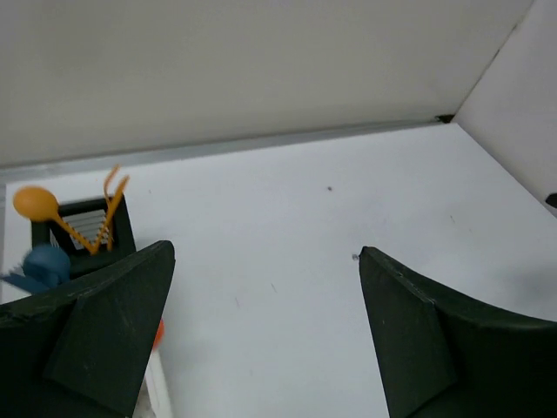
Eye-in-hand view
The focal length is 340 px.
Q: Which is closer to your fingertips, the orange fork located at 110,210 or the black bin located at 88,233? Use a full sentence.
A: Of the orange fork located at 110,210 and the black bin located at 88,233, the one the claw is nearest to is the orange fork.
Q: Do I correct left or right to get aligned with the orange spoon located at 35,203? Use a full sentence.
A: With the gripper as reference, the orange spoon located at 35,203 sits to the left.
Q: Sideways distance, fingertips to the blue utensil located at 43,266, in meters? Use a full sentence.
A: The side-to-side move that centers the gripper on the blue utensil located at 43,266 is 0.234m to the left.
